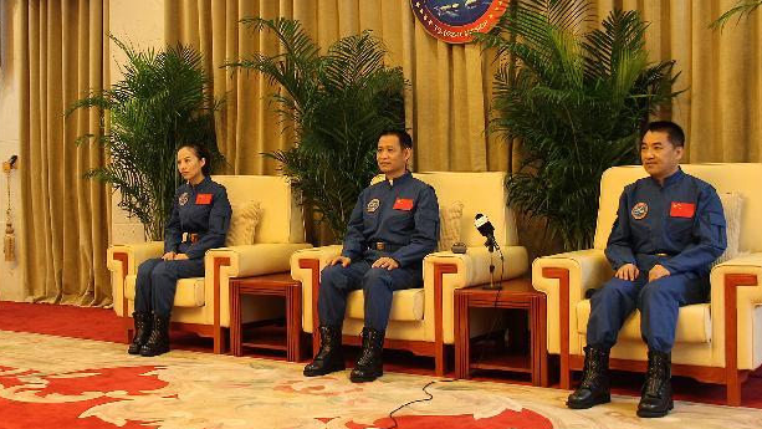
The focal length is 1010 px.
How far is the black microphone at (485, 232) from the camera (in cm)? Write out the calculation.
Edges: (477, 213), (497, 249)
Real span across the line of sight ≈ 19.7 cm
Span in pixels = √((497 − 477)² + (249 − 213)²) = 41 px
Distance from the camera = focal length × real span / span in pixels = 1010 × 19.7 / 41 = 485.3 cm
